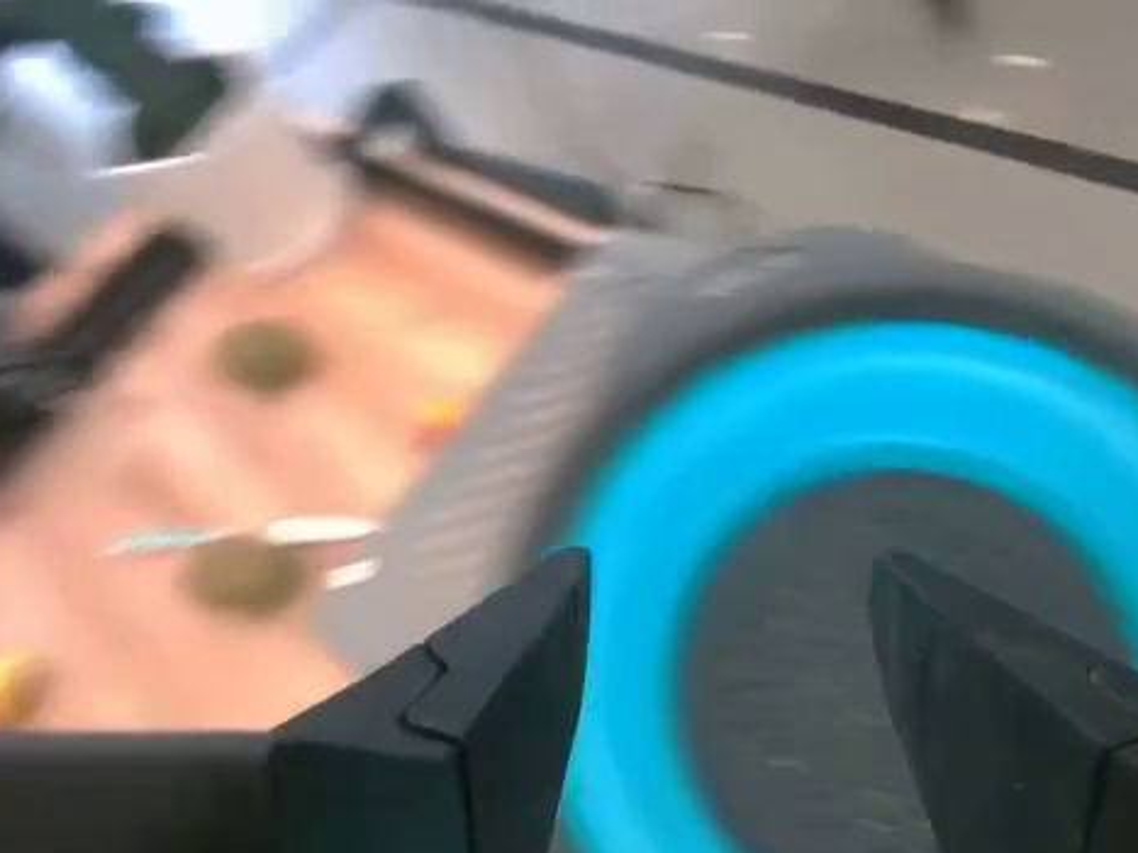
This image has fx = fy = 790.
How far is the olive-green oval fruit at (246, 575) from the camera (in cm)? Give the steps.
Actual span ≈ 5.3 cm
Edges: (239, 613), (254, 536)
Span in pixels = √((254 − 239)² + (613 − 536)²) = 78 px
Distance = focal length × actual span ÷ span in pixels = 790 × 5.3 ÷ 78 = 53.7 cm
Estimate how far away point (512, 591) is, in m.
0.089
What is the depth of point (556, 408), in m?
0.339
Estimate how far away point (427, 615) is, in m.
0.310
